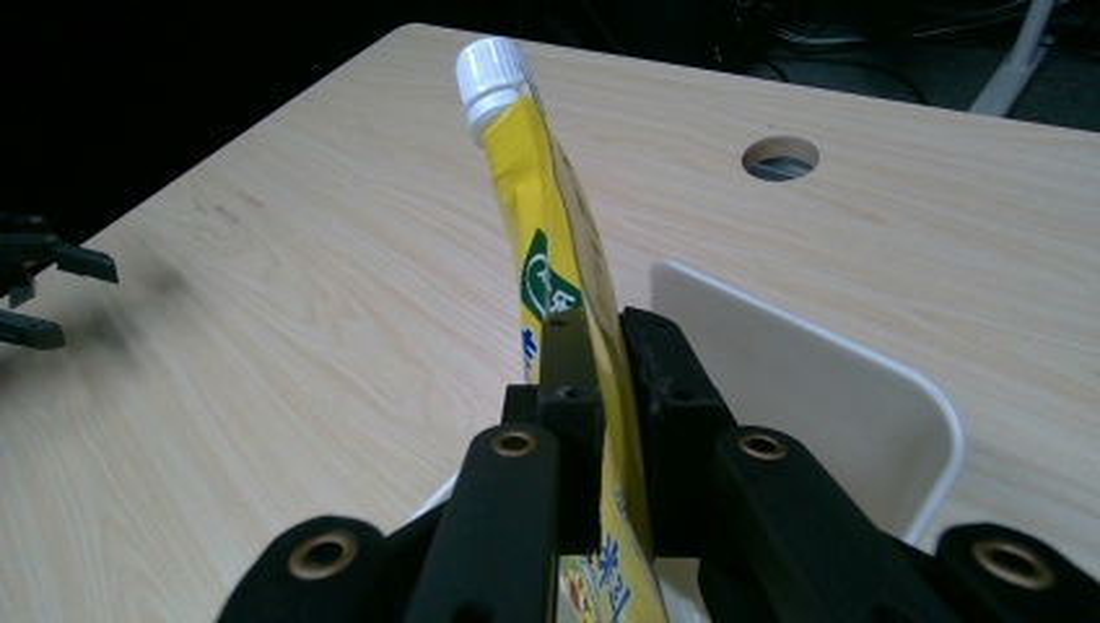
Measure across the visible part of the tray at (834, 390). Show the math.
True span ≈ 12.2 cm
Edge pixels: (653, 264), (952, 489)
Span in the image = √((952 - 653)² + (489 - 264)²) = 374 px
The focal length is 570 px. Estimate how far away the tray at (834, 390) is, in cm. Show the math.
Depth = focal length × true span / span in the image = 570 × 12.2 / 374 = 18.6 cm
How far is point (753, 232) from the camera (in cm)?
34.3
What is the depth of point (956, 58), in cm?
142.7
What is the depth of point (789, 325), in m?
0.19
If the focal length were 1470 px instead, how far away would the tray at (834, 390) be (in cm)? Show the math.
Depth = focal length × true span / span in the image = 1470 × 12.2 / 374 = 48.0 cm
